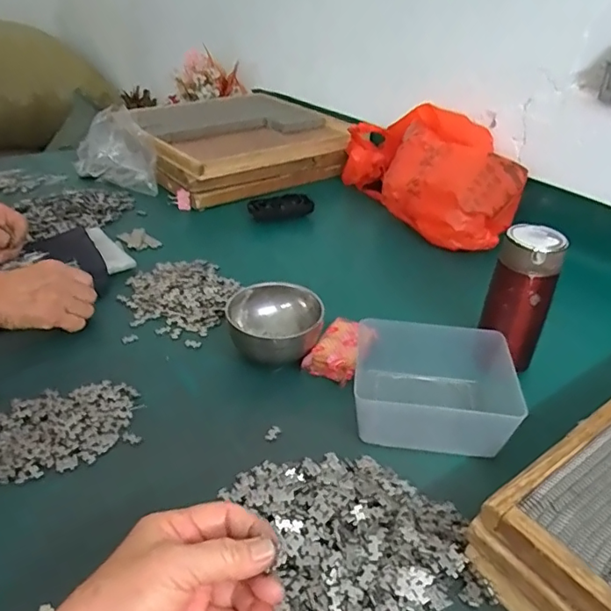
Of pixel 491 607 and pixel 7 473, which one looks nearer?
pixel 491 607

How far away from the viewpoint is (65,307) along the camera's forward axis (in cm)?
61.7

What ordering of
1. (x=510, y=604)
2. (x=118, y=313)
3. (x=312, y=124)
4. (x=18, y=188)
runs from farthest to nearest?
(x=312, y=124), (x=18, y=188), (x=118, y=313), (x=510, y=604)

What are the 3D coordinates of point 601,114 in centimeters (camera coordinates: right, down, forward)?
(41.6, -26.8, 75.7)

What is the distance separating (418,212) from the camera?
2.775 feet

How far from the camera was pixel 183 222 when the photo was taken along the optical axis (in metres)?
0.947

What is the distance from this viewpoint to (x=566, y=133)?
31.50 inches

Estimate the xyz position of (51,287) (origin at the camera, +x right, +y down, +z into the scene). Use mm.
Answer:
(-282, -20, 598)

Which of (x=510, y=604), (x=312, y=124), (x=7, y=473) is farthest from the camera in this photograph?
(x=312, y=124)

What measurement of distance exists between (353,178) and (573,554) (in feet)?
2.638

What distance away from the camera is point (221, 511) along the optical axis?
33.0 cm

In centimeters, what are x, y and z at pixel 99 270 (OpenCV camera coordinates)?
(-28.5, -4.8, 74.7)

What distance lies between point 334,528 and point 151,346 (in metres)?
0.331

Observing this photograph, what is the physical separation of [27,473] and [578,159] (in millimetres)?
814

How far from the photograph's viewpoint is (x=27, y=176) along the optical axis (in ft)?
3.494

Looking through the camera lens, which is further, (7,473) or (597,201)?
(597,201)

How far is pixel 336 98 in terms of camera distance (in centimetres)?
151.1

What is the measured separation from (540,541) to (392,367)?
10.66 inches

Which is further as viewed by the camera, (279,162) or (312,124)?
(312,124)

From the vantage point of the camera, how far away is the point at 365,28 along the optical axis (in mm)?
1354

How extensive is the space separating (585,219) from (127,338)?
2.277 ft

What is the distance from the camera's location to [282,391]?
0.594 m

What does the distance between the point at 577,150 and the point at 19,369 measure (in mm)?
803
